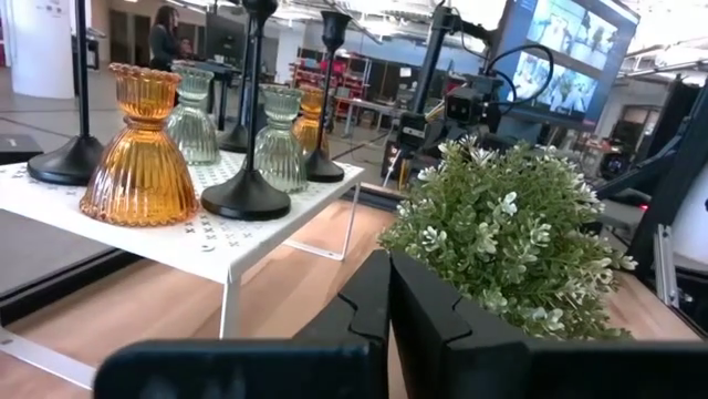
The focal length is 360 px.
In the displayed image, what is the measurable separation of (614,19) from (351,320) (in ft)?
4.279

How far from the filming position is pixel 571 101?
1074mm

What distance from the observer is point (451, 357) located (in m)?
0.057

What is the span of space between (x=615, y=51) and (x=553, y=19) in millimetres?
309

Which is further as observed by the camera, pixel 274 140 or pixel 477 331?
pixel 274 140

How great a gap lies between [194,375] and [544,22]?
110.7 cm

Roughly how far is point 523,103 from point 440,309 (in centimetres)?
108.0

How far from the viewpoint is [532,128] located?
3.472 feet

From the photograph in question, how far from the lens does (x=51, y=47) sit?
11.844 feet

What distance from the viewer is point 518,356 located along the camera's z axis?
0.125 feet

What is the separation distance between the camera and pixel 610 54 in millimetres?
1056

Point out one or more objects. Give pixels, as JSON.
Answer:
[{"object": "matt white perforated stand", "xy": [183, 238]}]

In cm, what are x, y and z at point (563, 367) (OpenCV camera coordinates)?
(2.1, 1.6, 3.5)

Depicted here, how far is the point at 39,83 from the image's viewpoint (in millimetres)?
3668

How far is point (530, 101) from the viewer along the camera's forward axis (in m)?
0.996

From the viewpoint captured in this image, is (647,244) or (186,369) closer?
(186,369)

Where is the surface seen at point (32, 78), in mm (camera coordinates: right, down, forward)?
(-3328, -1275, 3639)

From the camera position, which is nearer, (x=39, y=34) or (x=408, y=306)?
(x=408, y=306)
